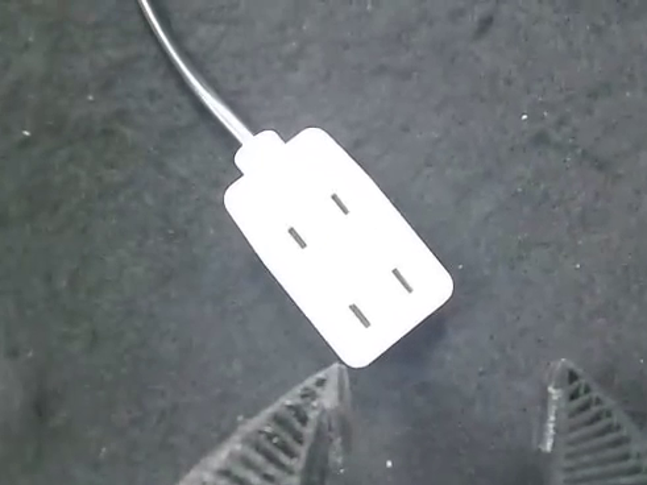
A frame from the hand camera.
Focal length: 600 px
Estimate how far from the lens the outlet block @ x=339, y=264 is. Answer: 12.9 cm
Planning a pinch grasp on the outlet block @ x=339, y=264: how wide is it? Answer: 3.0 cm
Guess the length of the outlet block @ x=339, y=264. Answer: 5.6 cm
